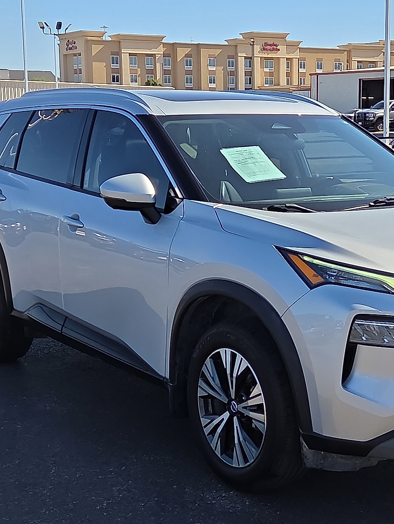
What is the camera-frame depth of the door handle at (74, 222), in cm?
513.9
